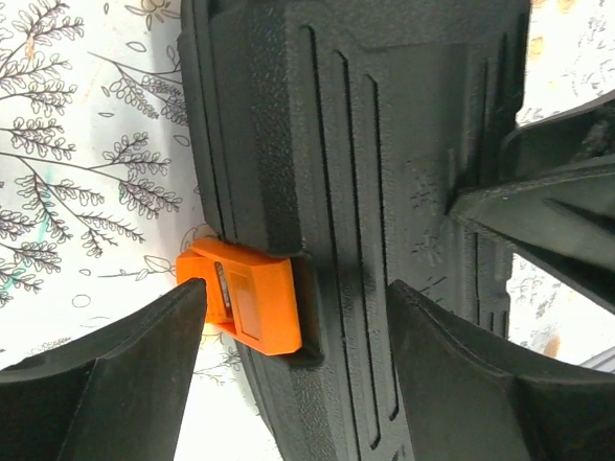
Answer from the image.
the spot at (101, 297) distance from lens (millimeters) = 160
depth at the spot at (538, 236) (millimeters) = 165
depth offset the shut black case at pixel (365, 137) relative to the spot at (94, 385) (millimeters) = 66
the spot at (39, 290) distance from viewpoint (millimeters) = 147
